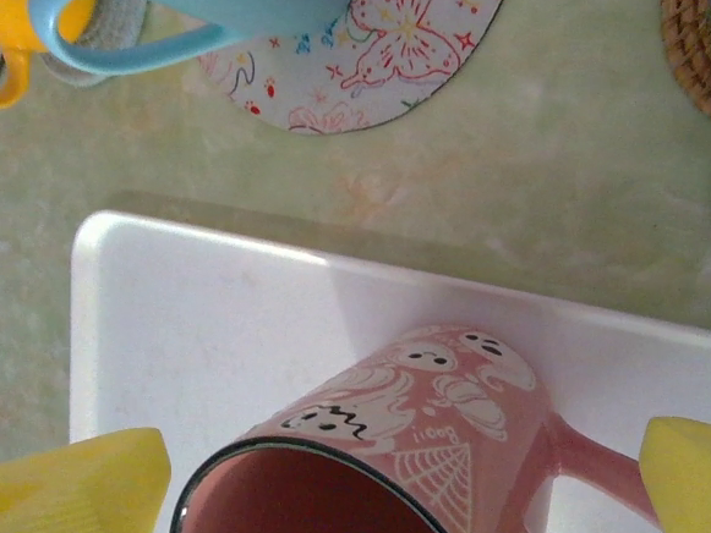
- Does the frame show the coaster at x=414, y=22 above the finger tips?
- Yes.
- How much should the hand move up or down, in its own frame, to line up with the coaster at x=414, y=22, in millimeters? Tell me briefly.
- Move the gripper 79 millimeters up.
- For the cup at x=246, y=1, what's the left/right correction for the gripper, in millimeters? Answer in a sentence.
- Relative to the jaws, the side-to-side position of the cup at x=246, y=1 is 54 millimeters to the left.
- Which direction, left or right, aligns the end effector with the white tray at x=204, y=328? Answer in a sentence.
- Compared with the jaws, the white tray at x=204, y=328 is off to the left.
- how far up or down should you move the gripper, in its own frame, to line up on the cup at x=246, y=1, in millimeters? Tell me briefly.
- Move the gripper 85 millimeters up.
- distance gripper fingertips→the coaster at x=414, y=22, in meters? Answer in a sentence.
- Right now, the coaster at x=414, y=22 is 0.175 meters from the gripper tips.
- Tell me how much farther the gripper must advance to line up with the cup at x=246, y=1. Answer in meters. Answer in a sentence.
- The remaining forward travel before the fingers are even with the cup at x=246, y=1 is 0.120 meters.
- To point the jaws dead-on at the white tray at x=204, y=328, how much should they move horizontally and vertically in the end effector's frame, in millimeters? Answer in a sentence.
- Move the gripper 108 millimeters to the left and 74 millimeters down.
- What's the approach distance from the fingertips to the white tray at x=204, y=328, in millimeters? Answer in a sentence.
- The remaining forward travel before the fingers are even with the white tray at x=204, y=328 is 155 millimeters.
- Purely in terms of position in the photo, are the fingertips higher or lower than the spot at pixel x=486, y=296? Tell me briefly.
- In the photo, the fingertips appear lower than the spot at pixel x=486, y=296.
